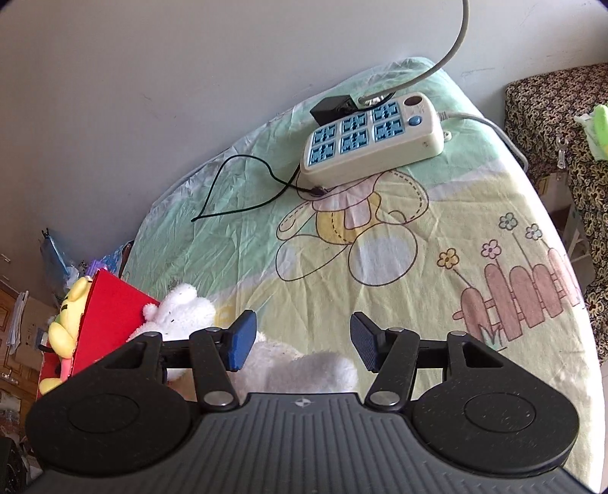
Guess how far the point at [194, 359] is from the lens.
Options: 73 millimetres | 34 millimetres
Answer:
73 millimetres
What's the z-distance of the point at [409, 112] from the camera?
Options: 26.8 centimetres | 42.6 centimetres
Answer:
26.8 centimetres
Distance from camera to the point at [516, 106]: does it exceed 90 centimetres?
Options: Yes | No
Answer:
No
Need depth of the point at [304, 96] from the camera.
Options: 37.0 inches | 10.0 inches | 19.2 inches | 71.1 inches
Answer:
19.2 inches
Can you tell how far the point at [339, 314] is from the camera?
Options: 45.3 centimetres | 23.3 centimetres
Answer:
23.3 centimetres
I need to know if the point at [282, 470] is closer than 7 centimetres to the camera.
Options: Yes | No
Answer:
Yes
